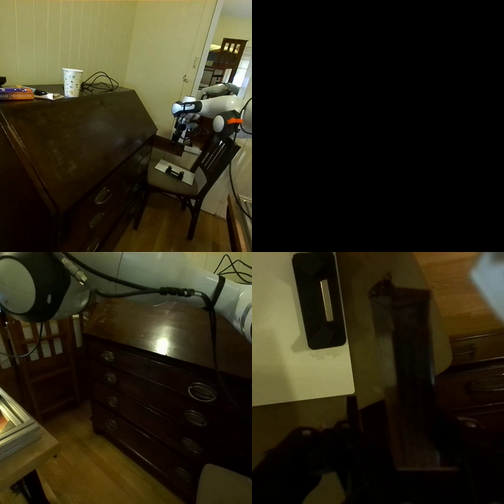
<question>How far off is the white plate near (x=261, y=339) from whoever took this picture? Round it.</question>
<answer>The image puts the white plate near (x=261, y=339) at a depth of 39 centimeters.</answer>
<question>Not the pixel distance, the real one: how far is the spot at (x=448, y=308) from the white plate near (x=261, y=339)? Round it.</question>
<answer>A string stretched from the spot at (x=448, y=308) to the white plate near (x=261, y=339) would measure 69 centimeters.</answer>
<question>I need to know: is the spot at (x=371, y=378) over 20 centimeters from the camera?</question>
<answer>Yep</answer>
